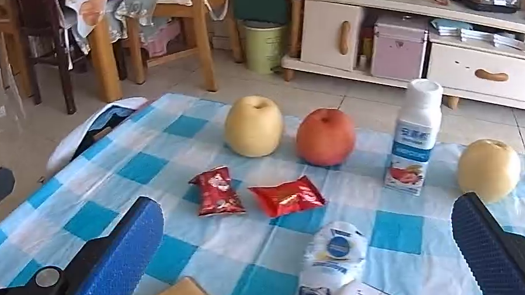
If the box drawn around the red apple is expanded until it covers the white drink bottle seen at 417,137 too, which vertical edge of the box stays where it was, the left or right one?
left

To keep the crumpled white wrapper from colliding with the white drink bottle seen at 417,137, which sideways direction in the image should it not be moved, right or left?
right

